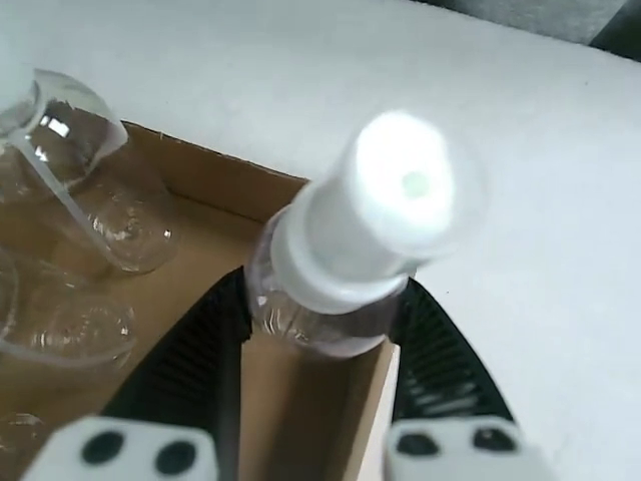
Which is nearer to us in this shot, the spot at pixel (187, 80) or the spot at pixel (47, 381)?
(1) the spot at pixel (187, 80)
(2) the spot at pixel (47, 381)
=> (2)
Which is nearer to us in this shot, the spot at pixel (305, 20) or the spot at pixel (272, 367)?
(1) the spot at pixel (305, 20)
(2) the spot at pixel (272, 367)
=> (2)
Which is nearer to us in this shot, the spot at pixel (431, 111) or the spot at pixel (23, 414)?
(1) the spot at pixel (431, 111)
(2) the spot at pixel (23, 414)
=> (2)
Compute the depth of the spot at pixel (536, 131) in camera coordinates.
(1) 27.9 cm
(2) 15.1 cm
=> (1)
Please compute the straight-line distance between the spot at pixel (272, 367) and the spot at pixel (47, 381).
(1) 6.4 cm
(2) 4.0 cm
(3) 10.4 cm
=> (3)
How much is the distance from the spot at pixel (536, 131) to the spot at pixel (187, 80)?
(1) 37.7 cm
(2) 21.5 cm
=> (2)
